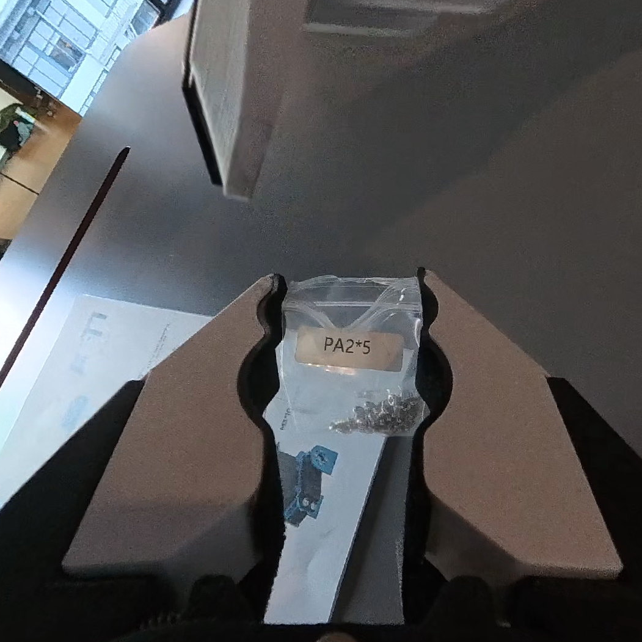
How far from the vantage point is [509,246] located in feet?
0.520

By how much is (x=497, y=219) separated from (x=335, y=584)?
0.428 ft

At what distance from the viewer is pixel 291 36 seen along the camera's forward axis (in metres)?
0.084

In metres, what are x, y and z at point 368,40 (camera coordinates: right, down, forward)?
(0.027, -0.150, 0.262)

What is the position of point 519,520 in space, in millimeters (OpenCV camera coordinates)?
(28, 28, 66)

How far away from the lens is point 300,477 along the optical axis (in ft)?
0.580

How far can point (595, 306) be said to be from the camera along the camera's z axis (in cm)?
13.3

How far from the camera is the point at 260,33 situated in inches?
3.26

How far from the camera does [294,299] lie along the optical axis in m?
0.128

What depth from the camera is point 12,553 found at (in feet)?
0.223

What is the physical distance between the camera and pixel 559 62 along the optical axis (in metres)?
0.174

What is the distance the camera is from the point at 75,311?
1.182 ft

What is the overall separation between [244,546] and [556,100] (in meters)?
0.175

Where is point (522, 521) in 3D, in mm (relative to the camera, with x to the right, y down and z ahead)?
(28, 28, 66)
